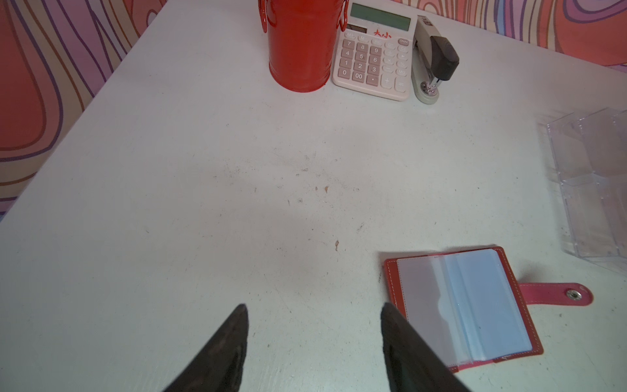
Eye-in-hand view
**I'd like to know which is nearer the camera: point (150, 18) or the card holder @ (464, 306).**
the card holder @ (464, 306)

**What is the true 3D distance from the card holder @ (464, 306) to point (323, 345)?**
around 153 millimetres

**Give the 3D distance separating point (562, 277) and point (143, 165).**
around 509 millimetres

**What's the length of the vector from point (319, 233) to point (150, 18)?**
around 457 millimetres

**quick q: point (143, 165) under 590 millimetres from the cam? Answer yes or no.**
yes

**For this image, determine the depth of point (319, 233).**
around 245 millimetres

